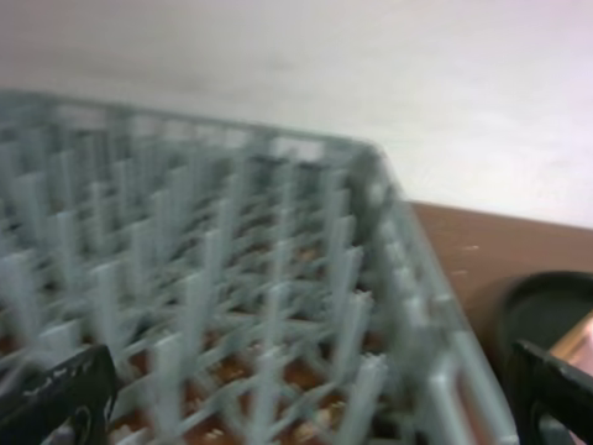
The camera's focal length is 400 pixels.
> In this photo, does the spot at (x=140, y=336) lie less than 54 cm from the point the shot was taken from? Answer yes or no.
yes
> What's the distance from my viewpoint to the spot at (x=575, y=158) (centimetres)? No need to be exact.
roughly 60 cm
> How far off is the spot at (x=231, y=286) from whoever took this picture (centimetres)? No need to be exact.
roughly 37 cm
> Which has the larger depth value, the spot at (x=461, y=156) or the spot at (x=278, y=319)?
the spot at (x=461, y=156)
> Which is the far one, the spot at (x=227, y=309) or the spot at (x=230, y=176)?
the spot at (x=230, y=176)
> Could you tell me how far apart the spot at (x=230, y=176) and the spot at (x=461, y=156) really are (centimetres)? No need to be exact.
roughly 35 cm
